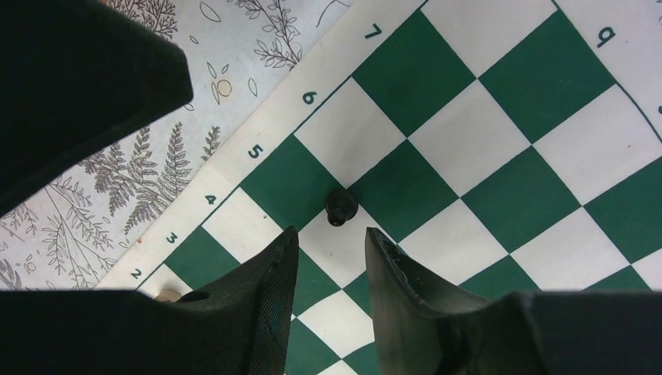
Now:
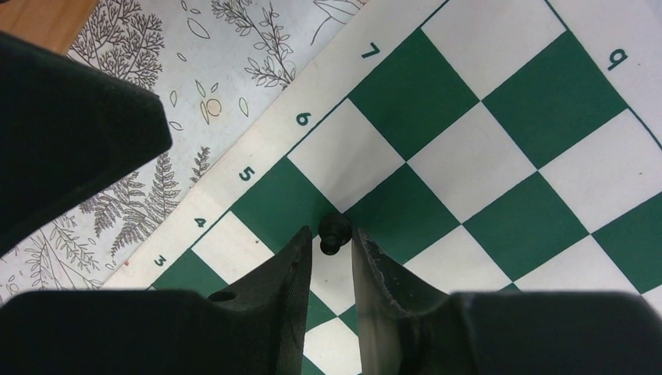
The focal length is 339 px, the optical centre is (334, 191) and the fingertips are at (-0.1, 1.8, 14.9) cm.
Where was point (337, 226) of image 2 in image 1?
[342, 201]
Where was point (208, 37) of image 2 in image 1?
[219, 20]
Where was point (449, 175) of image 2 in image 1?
[447, 150]
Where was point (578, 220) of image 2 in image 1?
[571, 193]
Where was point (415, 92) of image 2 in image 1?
[415, 71]
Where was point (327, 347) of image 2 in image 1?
[331, 320]
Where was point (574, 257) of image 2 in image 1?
[567, 228]
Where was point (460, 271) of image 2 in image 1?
[459, 243]
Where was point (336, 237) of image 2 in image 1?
[343, 210]
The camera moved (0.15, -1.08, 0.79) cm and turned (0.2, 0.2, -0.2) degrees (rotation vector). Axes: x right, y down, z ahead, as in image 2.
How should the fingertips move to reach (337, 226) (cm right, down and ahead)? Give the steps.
Match in image 1: (342, 201)
Lens distortion: small
With the camera's turn undone = (342, 201) rotated by (-0.2, -0.2, 0.2) degrees = (341, 202)
Disparity in y = 202 − 226 = -24 px
Pixels from centre = 202 − 191 = 11 px
Depth = (focal length × move down − pixels from centre × move ahead) / disparity = (339 × (-1.08) − 11 × 0.79) / (-24) = (-366.12 − 8.69) / (-24) = -374.81 / (-24) = 15.6 cm
Right of the camera = (x − centre x) × depth / focal length = (337 − 334) × 15.6 / 339 = 0.1 cm
Down from the camera = (y − centre y) × depth / focal length = (226 − 191) × 15.6 / 339 = 1.6 cm
Offset = (right, down, depth) − fingertips = (0.1, 1.6, 15.6) − (-0.1, 1.8, 14.9) = (0.2, -0.2, 0.7) cm
Between the fingers? maybe
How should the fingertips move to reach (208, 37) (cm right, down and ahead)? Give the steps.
Match in image 1: (219, 20)
Lens distortion: small
With the camera's turn undone = (219, 20) rotated by (-0.2, -0.2, 0.2) degrees = (218, 21)
Disparity in y = 21 − 37 = -16 px
Pixels from centre = 21 − 191 = -170 px
Depth = (focal length × move down − pixels from centre × move ahead) / disparity = (339 × (-1.08) − (-170) × 0.79) / (-16) = (-366.12 − (-134.3)) / (-16) = -231.82 / (-16) = 14.5 cm
Right of the camera = (x − centre x) × depth / focal length = (208 − 334) × 14.5 / 339 = -5.4 cm
Down from the camera = (y − centre y) × depth / focal length = (37 − 191) × 14.5 / 339 = -6.6 cm
Offset = (right, down, depth) − fingertips = (-5.4, -6.6, 14.5) − (-0.1, 1.8, 14.9) = (-5.3, -8.4, -0.4) cm
Between the fingers? no
